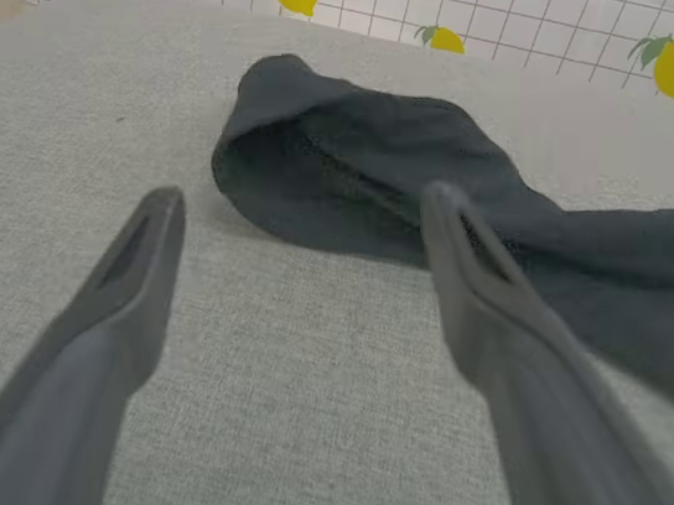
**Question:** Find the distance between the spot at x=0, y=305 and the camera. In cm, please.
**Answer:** That's 20.9 cm.

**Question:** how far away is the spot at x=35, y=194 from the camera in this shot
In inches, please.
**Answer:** Depth: 9.8 in.

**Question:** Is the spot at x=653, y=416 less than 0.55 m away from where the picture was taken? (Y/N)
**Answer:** Y

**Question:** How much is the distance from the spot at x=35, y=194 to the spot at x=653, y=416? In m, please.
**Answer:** I'd say 0.250 m.

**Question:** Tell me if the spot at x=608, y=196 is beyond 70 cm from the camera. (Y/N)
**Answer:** N

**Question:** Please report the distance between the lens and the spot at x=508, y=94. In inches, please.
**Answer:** Around 14.9 in.

